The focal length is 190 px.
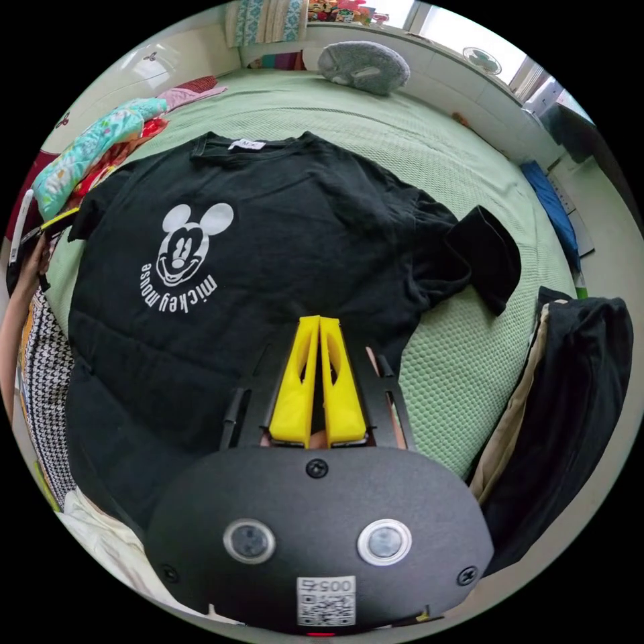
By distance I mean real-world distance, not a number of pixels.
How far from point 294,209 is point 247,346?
0.569 ft

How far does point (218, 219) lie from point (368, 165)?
0.812ft

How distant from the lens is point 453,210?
0.23 m

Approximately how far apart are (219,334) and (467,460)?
343 millimetres

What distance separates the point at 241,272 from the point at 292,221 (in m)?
0.09

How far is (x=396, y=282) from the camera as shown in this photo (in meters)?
0.19

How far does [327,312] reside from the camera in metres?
0.18

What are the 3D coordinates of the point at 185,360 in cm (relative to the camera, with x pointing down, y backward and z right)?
(3.7, -16.5, -14.6)

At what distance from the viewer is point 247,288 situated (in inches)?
7.33

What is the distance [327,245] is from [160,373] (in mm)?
240

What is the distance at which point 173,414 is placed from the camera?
0.15 metres

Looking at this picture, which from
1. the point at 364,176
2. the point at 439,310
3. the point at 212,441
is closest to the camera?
the point at 212,441

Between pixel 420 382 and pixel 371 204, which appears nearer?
pixel 420 382

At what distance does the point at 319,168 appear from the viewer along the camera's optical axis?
8.98 inches

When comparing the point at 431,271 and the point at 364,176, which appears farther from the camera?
the point at 364,176

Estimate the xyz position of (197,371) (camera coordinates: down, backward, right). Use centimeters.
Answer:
(4.7, -16.3, -12.8)

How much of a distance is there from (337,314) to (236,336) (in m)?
0.10

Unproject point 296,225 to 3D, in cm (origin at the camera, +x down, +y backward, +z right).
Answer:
(-11.8, -20.4, -3.1)

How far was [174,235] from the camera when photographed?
0.628 feet

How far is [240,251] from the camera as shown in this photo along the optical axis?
0.638ft

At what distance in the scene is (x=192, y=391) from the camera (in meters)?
0.16

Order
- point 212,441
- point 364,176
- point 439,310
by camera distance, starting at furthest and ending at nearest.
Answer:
point 364,176
point 439,310
point 212,441

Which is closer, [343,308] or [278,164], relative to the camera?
[343,308]
